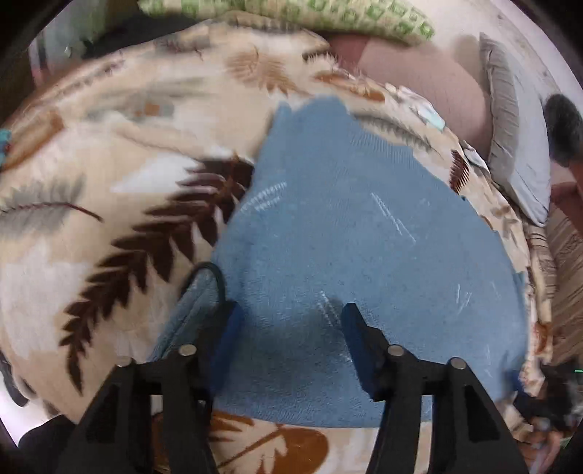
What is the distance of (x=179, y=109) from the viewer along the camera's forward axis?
0.18 metres

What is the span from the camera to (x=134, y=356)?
99mm

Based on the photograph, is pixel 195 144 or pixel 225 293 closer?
pixel 225 293

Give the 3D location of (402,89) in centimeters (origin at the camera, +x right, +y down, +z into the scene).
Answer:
(26.1, -37.8, 37.5)

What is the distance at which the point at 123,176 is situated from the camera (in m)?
0.13

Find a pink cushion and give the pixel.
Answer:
(430, 78)

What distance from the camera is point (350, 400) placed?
10.8 cm

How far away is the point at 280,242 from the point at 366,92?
1.268ft

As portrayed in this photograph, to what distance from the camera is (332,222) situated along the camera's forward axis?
0.15 meters

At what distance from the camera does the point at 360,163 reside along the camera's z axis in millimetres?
193

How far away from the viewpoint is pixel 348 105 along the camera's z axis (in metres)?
0.28

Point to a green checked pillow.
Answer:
(291, 13)

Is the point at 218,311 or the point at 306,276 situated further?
the point at 306,276

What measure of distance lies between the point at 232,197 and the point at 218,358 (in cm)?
11.6

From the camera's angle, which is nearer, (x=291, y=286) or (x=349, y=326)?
(x=349, y=326)

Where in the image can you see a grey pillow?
(516, 146)

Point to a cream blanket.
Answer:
(91, 276)

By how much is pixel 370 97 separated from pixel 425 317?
0.38m

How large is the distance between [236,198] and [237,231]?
4.0cm

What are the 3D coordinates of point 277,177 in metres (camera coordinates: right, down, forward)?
(-0.010, -0.052, 0.152)

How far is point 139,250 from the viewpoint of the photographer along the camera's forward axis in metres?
0.12
